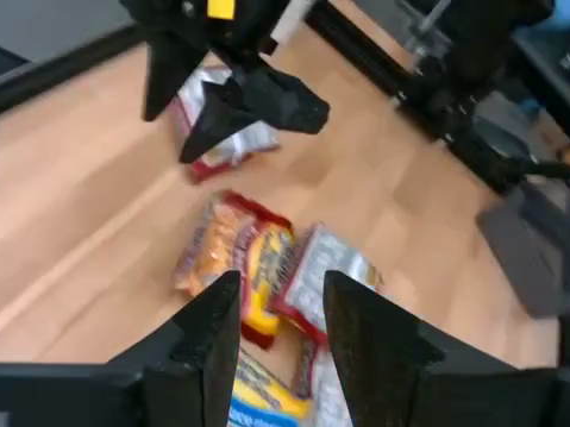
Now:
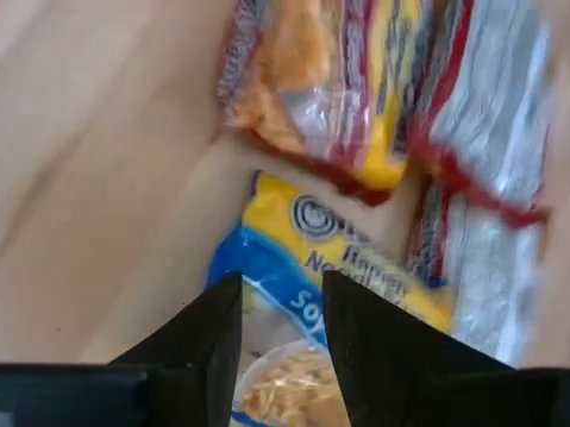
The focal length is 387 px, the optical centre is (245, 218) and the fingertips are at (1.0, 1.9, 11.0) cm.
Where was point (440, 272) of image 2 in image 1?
[310, 393]
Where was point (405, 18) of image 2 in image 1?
[271, 248]
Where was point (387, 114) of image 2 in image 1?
[261, 291]
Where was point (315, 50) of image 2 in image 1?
[219, 258]
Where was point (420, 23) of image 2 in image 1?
[281, 253]
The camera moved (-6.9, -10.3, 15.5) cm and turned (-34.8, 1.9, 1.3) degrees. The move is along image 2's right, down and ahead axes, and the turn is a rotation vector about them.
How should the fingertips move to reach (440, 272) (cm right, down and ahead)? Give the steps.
Same point in image 1: (310, 393)
Lens distortion: small
With the camera's turn undone = (310, 393) rotated by (34.8, -1.9, -1.3) degrees = (293, 145)
Parallax in x = 293 - 440 = -147 px
Pixels from centre = 293 - 245 = 48 px
Depth = (focal length × move right - pixels from centre × move ahead) / parallax = (387 × (-6.9) - 48 × 15.5) / (-147) = (-2670.3 - 744) / (-147) = -3414.3 / (-147) = 23.2 cm
Right of the camera = (x - centre x) × depth / focal length = (440 - 245) × 23.2 / 387 = 11.7 cm
Down from the camera = (y - centre y) × depth / focal length = (272 - 218) × 23.2 / 387 = 3.2 cm
Offset = (right, down, depth) - fingertips = (11.7, 3.2, 23.2) - (1.0, 1.9, 11.0) = (10.7, 1.3, 12.2) cm
Between the fingers? no
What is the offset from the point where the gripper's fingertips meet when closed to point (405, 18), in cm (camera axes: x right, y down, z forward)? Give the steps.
Same point in image 1: (271, 248)
Lens distortion: small
With the camera's turn undone = (271, 248) rotated by (34.8, -1.9, -1.3) degrees = (258, -9)
Parallax in x = 258 - 405 = -147 px
Pixels from centre = 258 - 245 = 13 px
Depth = (focal length × move right - pixels from centre × move ahead) / parallax = (387 × (-6.9) - 13 × 15.5) / (-147) = (-2670.3 - 201.5) / (-147) = -2871.8 / (-147) = 19.5 cm
Right of the camera ≈ 8.2 cm
Down from the camera ≈ -10.2 cm
Offset = (right, down, depth) - fingertips = (8.2, -10.2, 19.5) - (1.0, 1.9, 11.0) = (7.2, -12.1, 8.5) cm
Between the fingers? no
